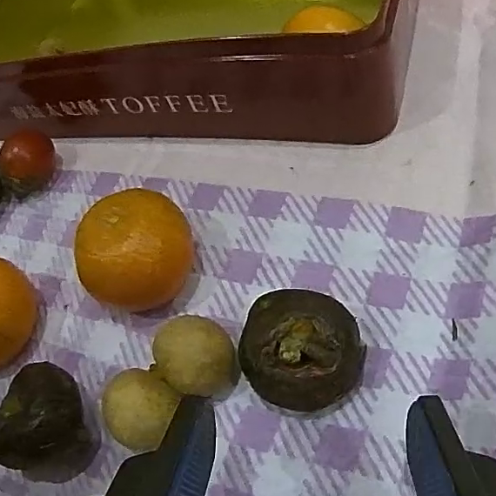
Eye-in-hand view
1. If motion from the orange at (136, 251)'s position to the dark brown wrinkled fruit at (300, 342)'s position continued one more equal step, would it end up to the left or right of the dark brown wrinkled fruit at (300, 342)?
right
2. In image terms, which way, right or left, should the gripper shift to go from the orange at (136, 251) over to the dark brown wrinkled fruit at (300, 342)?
right
